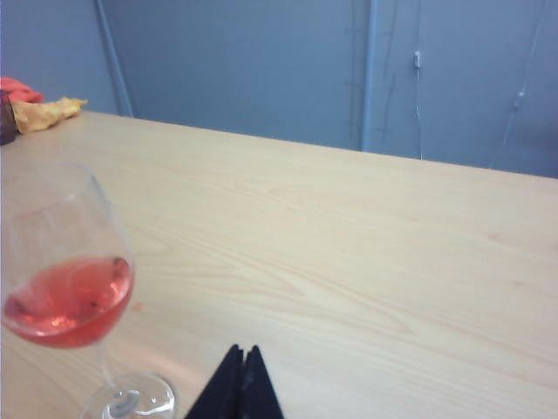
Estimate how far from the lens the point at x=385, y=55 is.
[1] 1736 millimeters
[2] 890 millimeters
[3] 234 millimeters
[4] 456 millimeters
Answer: 1
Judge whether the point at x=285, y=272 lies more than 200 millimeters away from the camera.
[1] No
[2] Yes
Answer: 2
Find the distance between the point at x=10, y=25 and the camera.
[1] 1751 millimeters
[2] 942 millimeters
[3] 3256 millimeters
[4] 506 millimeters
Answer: 1
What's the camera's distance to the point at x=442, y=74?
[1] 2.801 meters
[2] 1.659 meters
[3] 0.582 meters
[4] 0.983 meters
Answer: 2
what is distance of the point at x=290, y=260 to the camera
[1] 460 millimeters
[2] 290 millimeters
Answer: 1
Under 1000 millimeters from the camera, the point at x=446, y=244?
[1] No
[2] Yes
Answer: 2
